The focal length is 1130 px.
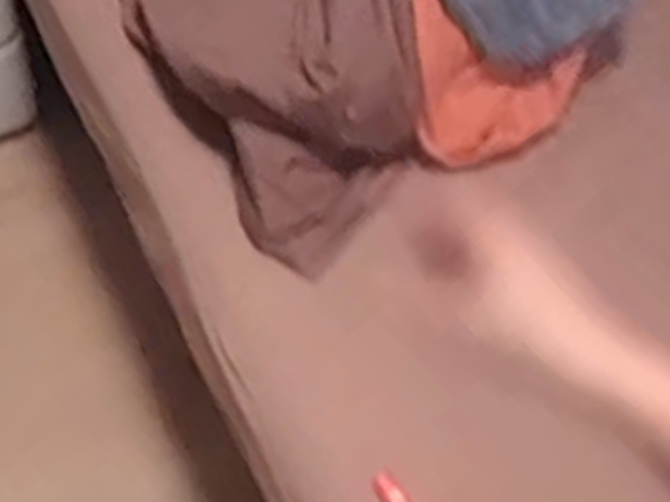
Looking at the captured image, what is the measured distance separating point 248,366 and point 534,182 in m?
0.321

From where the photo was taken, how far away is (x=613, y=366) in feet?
1.602

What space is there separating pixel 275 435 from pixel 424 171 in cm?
30.3

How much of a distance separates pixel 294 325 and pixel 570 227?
279 millimetres

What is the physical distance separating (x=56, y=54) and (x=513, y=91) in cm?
57.9

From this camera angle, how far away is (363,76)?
3.470ft

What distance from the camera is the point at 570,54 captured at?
3.743 ft

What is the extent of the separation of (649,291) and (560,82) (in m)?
0.225

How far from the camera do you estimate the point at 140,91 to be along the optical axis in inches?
46.55

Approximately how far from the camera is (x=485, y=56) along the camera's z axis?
110.9cm

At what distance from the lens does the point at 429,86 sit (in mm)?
1095

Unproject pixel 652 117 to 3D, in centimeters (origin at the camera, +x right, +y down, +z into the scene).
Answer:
(31.0, -13.2, 114.1)

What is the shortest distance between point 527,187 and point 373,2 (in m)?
0.228

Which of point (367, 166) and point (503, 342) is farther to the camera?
point (367, 166)

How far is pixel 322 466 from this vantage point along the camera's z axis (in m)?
0.947

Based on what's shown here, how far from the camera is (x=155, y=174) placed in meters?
1.149

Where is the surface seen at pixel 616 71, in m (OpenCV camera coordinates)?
(0.281, -0.181, 1.163)

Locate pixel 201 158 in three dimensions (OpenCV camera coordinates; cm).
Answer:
(-13.6, -9.4, 113.1)

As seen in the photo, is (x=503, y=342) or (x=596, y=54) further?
(x=596, y=54)

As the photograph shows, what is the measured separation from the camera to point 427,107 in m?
1.096
